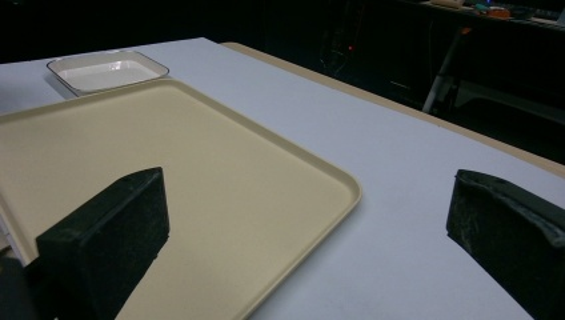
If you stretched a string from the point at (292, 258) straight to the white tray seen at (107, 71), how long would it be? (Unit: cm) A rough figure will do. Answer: around 49cm
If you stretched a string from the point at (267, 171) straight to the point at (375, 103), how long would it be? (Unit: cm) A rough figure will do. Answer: around 30cm
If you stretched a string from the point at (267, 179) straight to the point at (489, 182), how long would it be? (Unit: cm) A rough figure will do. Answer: around 25cm
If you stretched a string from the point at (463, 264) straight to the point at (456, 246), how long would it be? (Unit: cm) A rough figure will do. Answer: around 2cm
